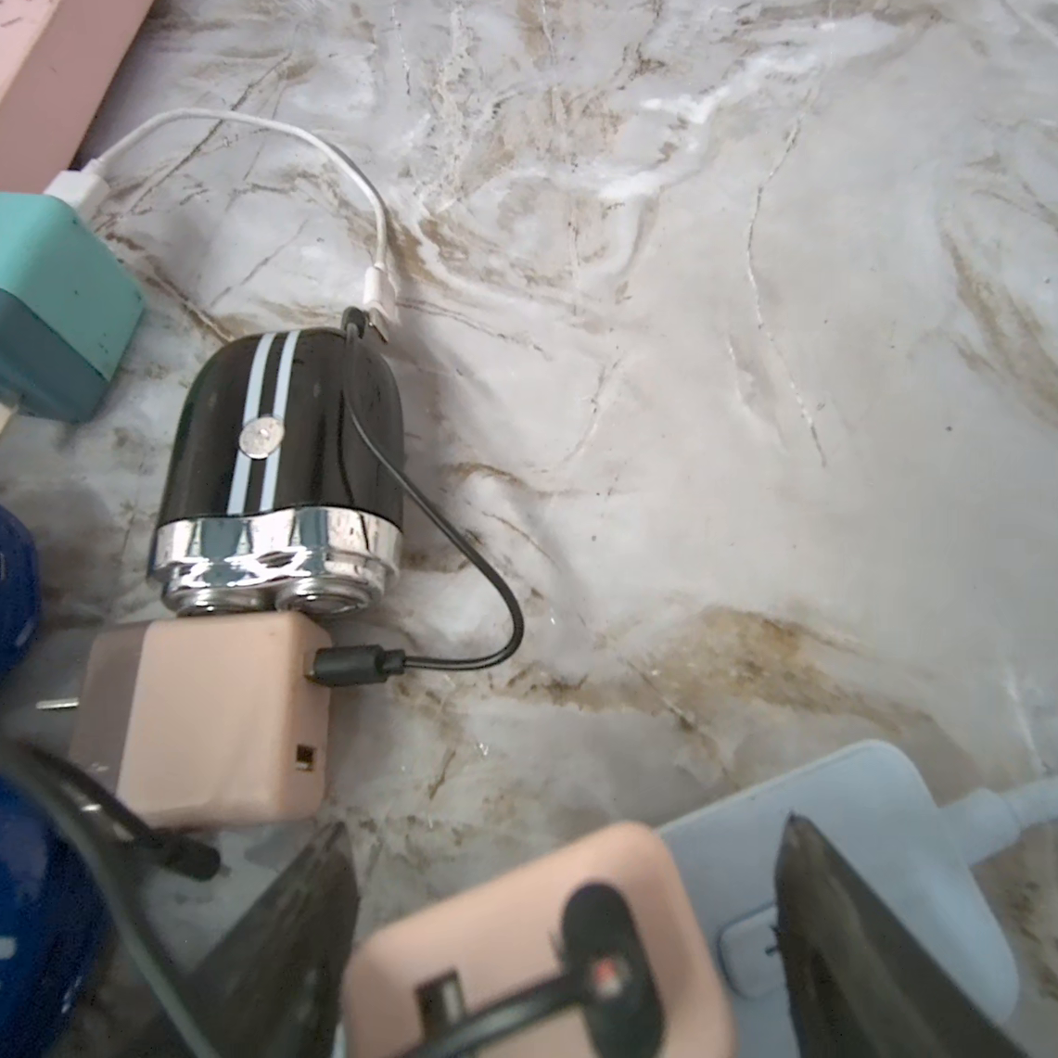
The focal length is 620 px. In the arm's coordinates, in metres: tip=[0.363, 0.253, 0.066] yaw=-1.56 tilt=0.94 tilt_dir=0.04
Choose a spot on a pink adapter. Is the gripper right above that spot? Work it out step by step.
Pink adapter: at (537, 948)
Going straight down, the gripper lands at: (570, 852)
Gap right in the picture ~ -0.003 m
Gap up in the picture ~ -0.009 m
Picture right, in the arm's axes = (cos(yaw), sin(yaw)) = (cos(-1.56), sin(-1.56)) = (0.011, -1.000)
Picture up, in the arm's axes = (-sin(yaw), cos(yaw)) = (1.000, 0.011)
Move = gap right * picture right + gap up * picture up = -0.003 * (0.011, -1.000) + (-0.009) * (1.000, 0.011) = (-0.009, 0.003) m
New position = tip + move = (0.363, 0.253) + (-0.009, 0.003) = (0.354, 0.256) m
Length of the move = sqrt((-0.009)**2 + 0.003**2) = 0.009 m
Lined up (within 0.02 m)? 0.009 < 0.02, so yes
